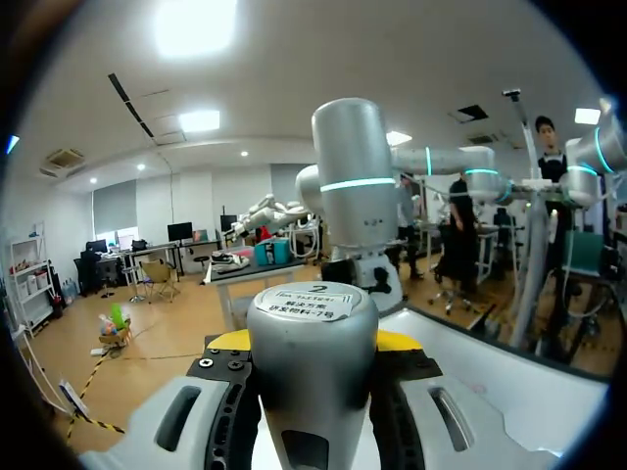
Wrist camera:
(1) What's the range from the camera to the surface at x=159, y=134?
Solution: about 218.2 cm
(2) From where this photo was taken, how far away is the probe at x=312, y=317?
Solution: about 6.3 cm
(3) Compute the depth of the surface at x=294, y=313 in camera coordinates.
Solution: about 6.6 cm
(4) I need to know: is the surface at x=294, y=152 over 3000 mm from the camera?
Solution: yes
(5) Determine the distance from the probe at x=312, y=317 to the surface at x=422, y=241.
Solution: about 478.7 cm
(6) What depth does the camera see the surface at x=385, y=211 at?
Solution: about 23.4 cm
